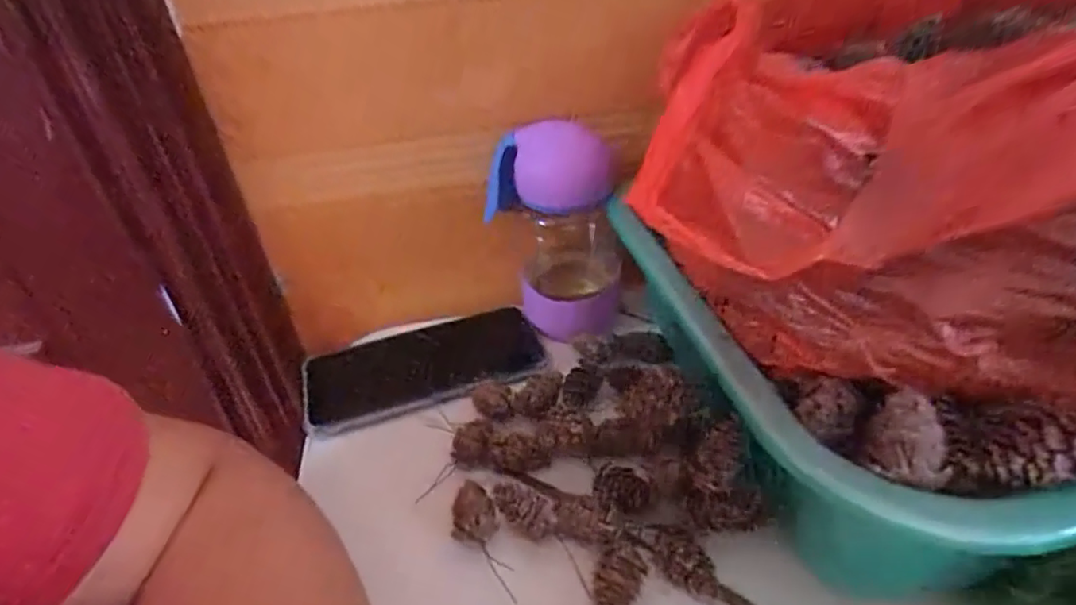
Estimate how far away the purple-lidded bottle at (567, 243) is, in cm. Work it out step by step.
Edge pixels: (543, 119), (563, 341)
True size ≈ 16.0 cm
Size in pixels = sqrt((563 - 543)^2 + (341 - 119)^2) = 223 px
Focal length ≈ 590 px
Distance from the camera = focal length * true size / size in pixels = 590 * 16.0 / 223 = 42.3 cm
